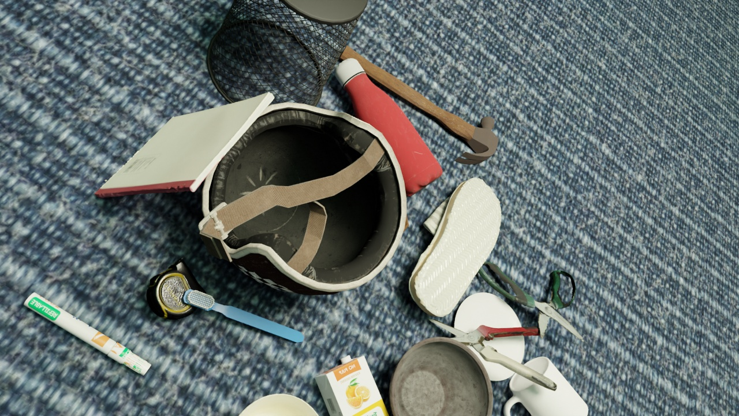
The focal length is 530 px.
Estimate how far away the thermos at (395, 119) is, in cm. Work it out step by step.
Opposite edges: (344, 59), (427, 184)
Physical size across the view ~ 24.0 cm
Size in the image = sqrt((427 - 344)**2 + (184 - 59)**2) = 150 px
Depth = focal length * physical size / size in the image = 530 * 24.0 / 150 = 84.8 cm
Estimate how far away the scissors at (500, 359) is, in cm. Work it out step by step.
Opposite edges: (429, 320), (555, 388)
Physical size across the view ~ 20.9 cm
Size in the image = sqrt((555 - 429)**2 + (388 - 320)**2) = 143 px
Depth = focal length * physical size / size in the image = 530 * 20.9 / 143 = 77.5 cm
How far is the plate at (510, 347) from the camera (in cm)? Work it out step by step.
Opposite edges: (462, 301), (512, 375)
Physical size across the view ~ 13.9 cm
Size in the image = sqrt((512 - 462)**2 + (375 - 301)**2) = 89 px
Depth = focal length * physical size / size in the image = 530 * 13.9 / 89 = 82.8 cm
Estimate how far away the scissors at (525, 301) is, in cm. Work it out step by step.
Opposite edges: (478, 275), (576, 286)
Physical size across the view ~ 16.4 cm
Size in the image = sqrt((576 - 478)**2 + (286 - 275)**2) = 99 px
Depth = focal length * physical size / size in the image = 530 * 16.4 / 99 = 87.8 cm
